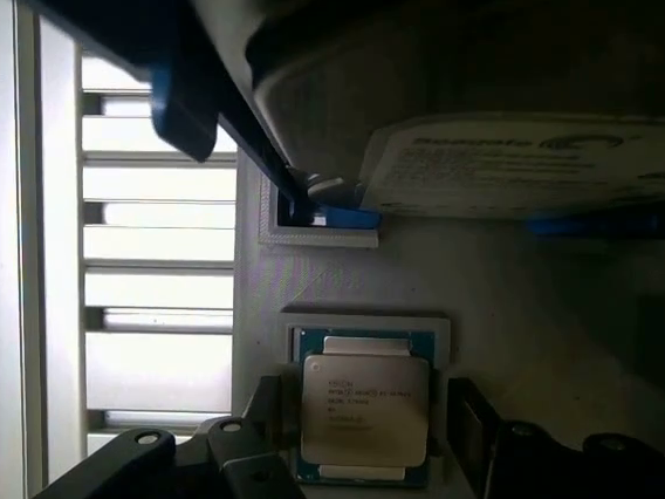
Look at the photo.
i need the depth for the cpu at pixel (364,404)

around 15.1 centimetres

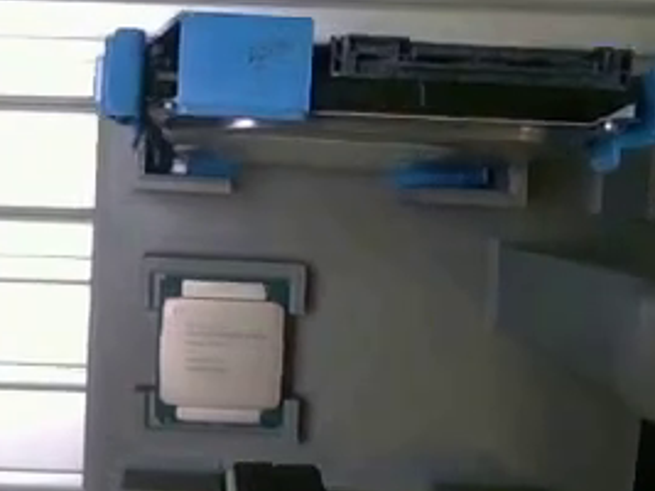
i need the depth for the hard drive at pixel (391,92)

around 19.6 centimetres

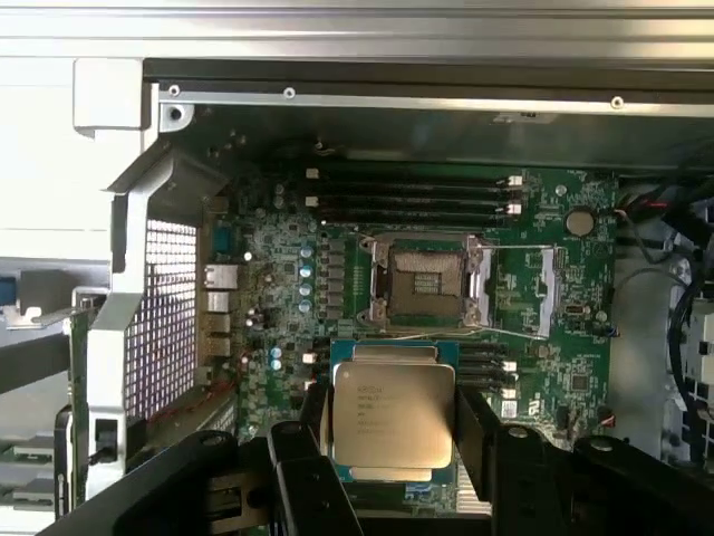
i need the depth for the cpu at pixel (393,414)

around 13.5 centimetres

